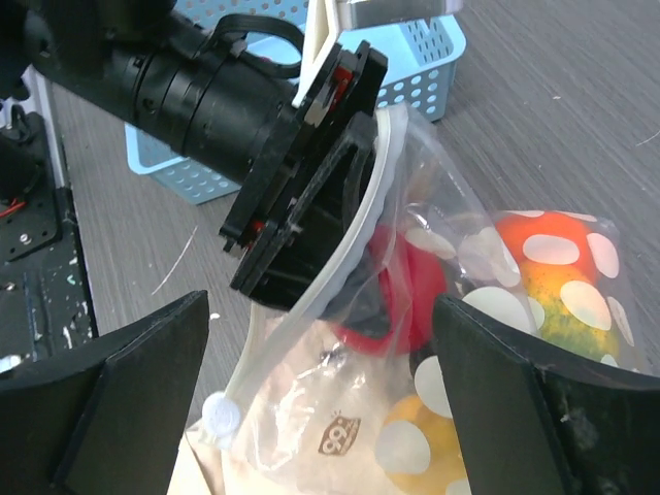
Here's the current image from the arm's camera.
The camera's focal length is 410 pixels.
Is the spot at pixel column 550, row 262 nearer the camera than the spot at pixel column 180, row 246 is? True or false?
True.

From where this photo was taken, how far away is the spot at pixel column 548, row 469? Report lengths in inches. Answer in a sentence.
The spot at pixel column 548, row 469 appears at a camera distance of 2.9 in.

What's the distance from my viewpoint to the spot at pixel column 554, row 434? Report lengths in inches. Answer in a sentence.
Measured from the camera, the spot at pixel column 554, row 434 is 2.8 in away.

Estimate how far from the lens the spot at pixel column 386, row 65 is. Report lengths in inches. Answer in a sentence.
The camera is separated from the spot at pixel column 386, row 65 by 8.2 in.

